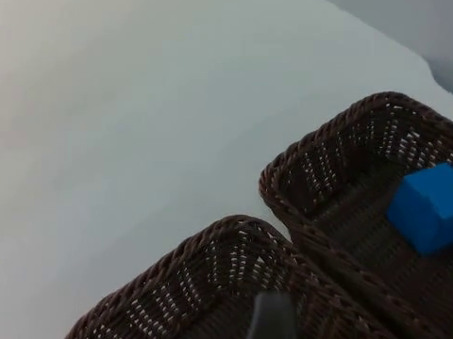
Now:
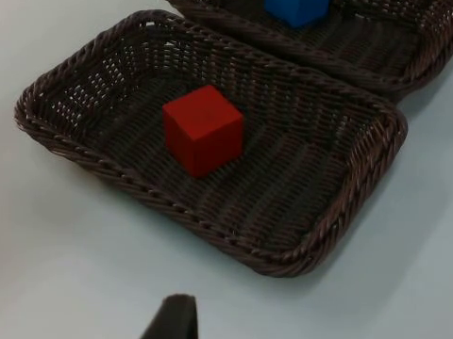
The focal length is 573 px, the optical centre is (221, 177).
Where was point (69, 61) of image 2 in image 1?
[137, 283]
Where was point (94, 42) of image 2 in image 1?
[172, 258]
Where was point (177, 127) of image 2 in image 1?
out of view
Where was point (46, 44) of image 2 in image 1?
[122, 202]
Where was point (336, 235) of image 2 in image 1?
out of view
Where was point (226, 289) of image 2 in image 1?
out of view
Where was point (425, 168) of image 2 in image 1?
out of view
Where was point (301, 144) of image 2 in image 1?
out of view
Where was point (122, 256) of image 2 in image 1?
out of view
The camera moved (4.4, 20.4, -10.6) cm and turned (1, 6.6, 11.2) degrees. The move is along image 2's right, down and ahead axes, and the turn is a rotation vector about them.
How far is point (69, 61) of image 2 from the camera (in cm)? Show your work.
Same point in image 1: (137, 283)
Lens distortion: small
Corrected for the turn = (137, 283) rotated by (-1, -6.6, -11.2) degrees = (92, 317)
Parallax in y = 317 - 61 = 256 px
Pixels from centre = 317 - 177 = 140 px
Depth = (focal length * move down - pixels from centre * move ahead) / parallax = (573 * 20.4 - 140 * (-10.6)) / 256 = (11689.2 - (-1484)) / 256 = 13173.2 / 256 = 51.5 cm
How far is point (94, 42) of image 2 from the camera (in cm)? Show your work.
Same point in image 1: (172, 258)
Lens distortion: small
Corrected for the turn = (172, 258) rotated by (-1, -6.6, -11.2) degrees = (123, 284)
Parallax in y = 284 - 42 = 242 px
Pixels from centre = 284 - 177 = 107 px
Depth = (focal length * move down - pixels from centre * move ahead) / parallax = (573 * 20.4 - 107 * (-10.6)) / 242 = (11689.2 - (-1134.2)) / 242 = 12823.4 / 242 = 53.0 cm
